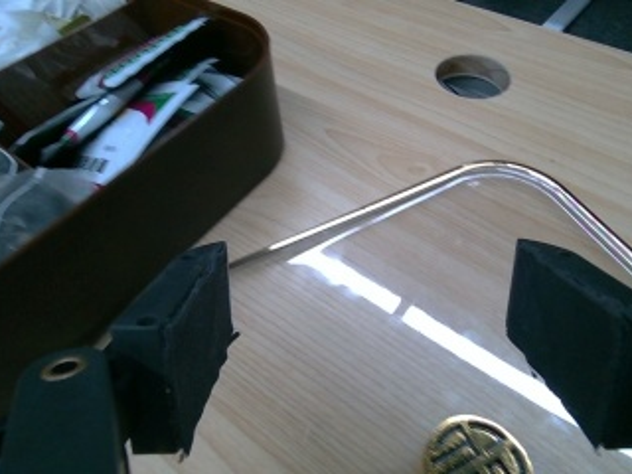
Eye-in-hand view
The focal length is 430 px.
Input: Estimate the distance from the camera to the point at [344, 311]. No need to be exact.
Output: 0.19 meters.
Input: Figure out whether the point at [431, 411] or the point at [397, 255] is nearer the camera.
Output: The point at [431, 411].
Input: When you look at this photo, can you tell me which of the two, the point at [613, 216] or the point at [123, 360], is positioned farther away from the camera that took it?
Output: The point at [613, 216].
Input: Checking: how far is the point at [567, 111] from my camera right now? No need to be exact.
Output: 0.26 meters.
Input: Distance of the point at [397, 255] relative to the point at [567, 111]? No need to be exact.
Output: 0.15 meters.
Input: What's the distance to the point at [356, 222] from the camera position? No need to be exact.
Output: 0.22 meters.
Input: How distant is the point at [123, 360] from the point at [431, 411]? No need to be exact.
Output: 0.13 meters.
